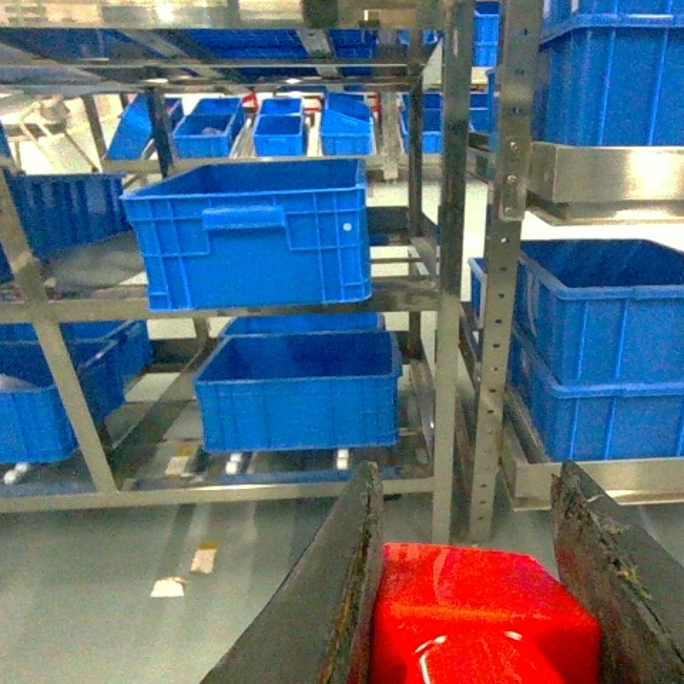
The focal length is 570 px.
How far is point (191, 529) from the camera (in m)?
1.378
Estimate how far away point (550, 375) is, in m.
1.007
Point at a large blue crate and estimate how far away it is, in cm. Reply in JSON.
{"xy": [231, 234], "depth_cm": 76.4}
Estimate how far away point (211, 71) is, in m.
1.123
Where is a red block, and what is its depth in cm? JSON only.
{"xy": [469, 616], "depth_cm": 7.7}
